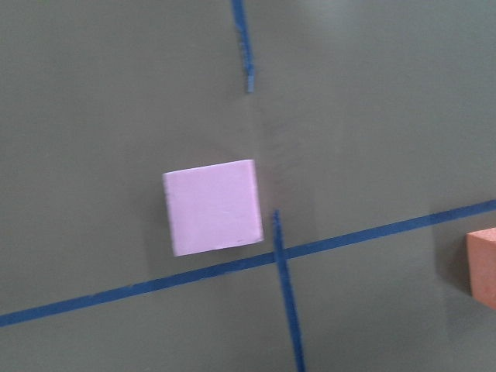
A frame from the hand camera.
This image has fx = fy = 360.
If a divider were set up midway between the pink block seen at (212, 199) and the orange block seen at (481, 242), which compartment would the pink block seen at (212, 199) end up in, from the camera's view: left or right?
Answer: left
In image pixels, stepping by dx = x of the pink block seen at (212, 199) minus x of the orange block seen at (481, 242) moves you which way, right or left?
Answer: left
